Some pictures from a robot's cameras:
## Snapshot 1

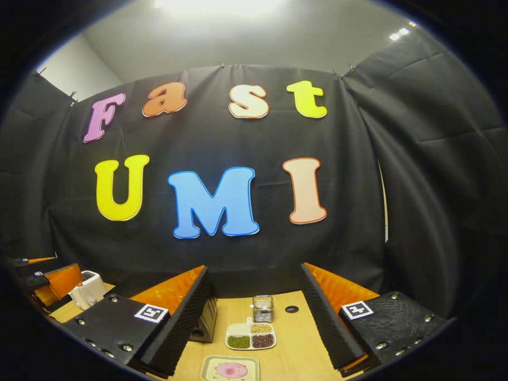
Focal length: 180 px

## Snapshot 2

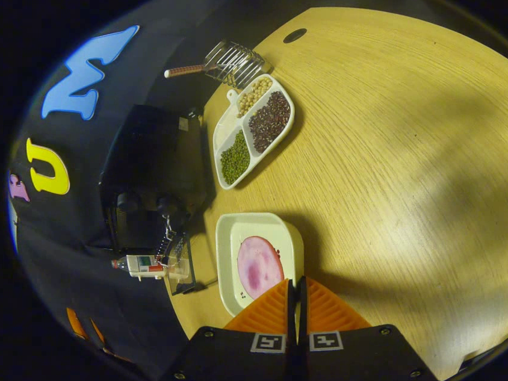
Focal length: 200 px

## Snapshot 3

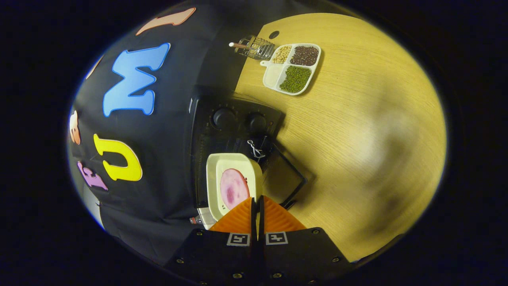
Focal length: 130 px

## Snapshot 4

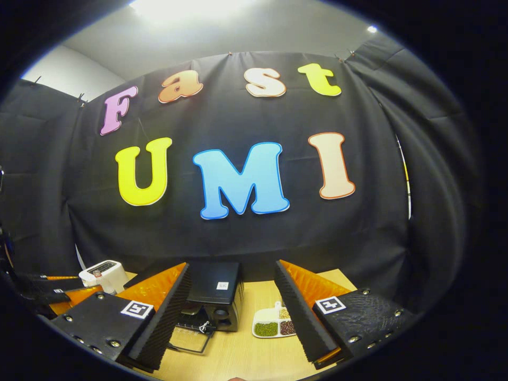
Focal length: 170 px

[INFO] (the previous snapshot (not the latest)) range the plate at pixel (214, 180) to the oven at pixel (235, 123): 13.5 cm
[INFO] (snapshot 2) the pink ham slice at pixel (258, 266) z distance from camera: 18.6 cm
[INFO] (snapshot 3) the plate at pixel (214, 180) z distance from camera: 24.2 cm
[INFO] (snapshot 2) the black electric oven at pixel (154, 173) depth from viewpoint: 26.8 cm
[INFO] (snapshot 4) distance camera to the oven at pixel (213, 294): 34.1 cm
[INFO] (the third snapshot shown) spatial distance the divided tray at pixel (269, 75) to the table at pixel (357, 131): 25.4 cm
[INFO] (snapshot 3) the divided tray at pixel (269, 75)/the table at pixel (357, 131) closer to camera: the table
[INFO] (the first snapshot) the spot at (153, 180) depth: 64.3 cm
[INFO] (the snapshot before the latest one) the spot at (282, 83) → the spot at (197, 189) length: 35.1 cm
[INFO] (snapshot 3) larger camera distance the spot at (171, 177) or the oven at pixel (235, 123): the spot at (171, 177)
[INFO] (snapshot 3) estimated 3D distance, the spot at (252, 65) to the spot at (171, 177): 68.5 cm
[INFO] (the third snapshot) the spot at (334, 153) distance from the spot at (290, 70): 21.3 cm
